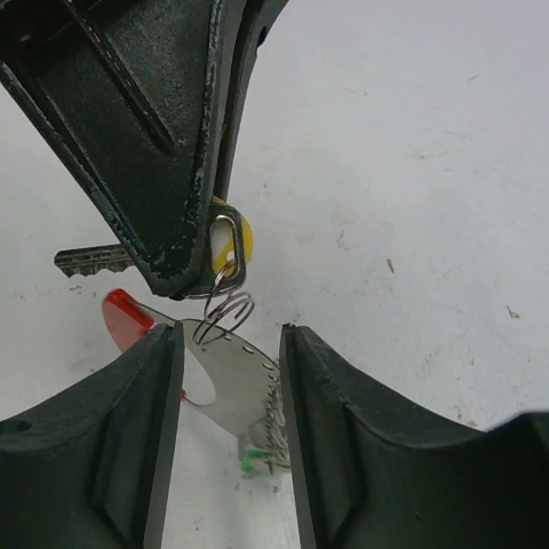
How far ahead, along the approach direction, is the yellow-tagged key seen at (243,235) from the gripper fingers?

0.009 meters

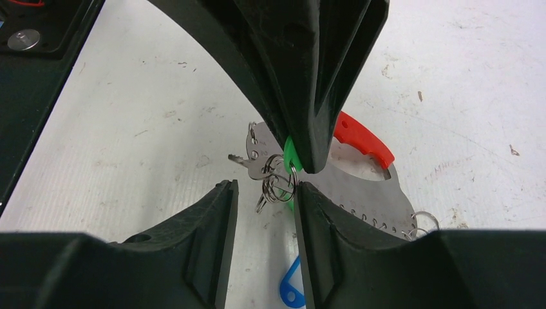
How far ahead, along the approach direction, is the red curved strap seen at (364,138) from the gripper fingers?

0.082 meters

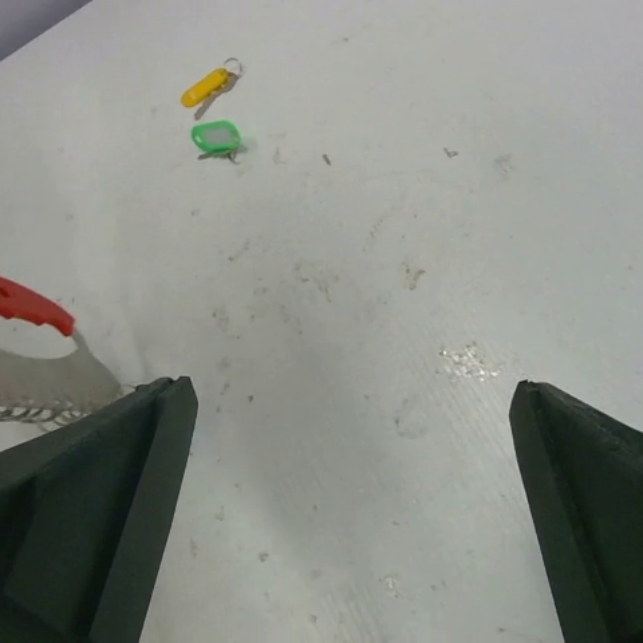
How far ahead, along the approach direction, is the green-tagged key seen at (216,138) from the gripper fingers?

0.321 meters

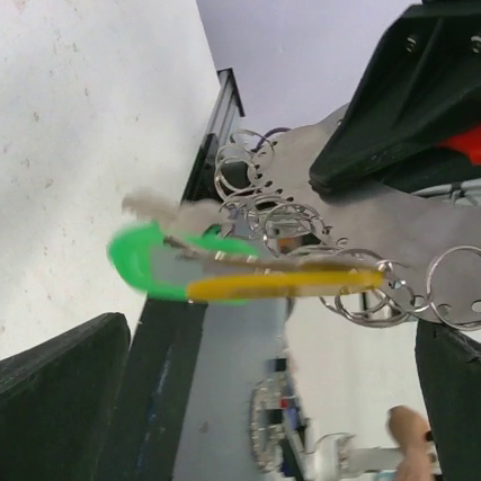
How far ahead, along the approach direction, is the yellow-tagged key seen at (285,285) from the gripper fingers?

0.008 meters

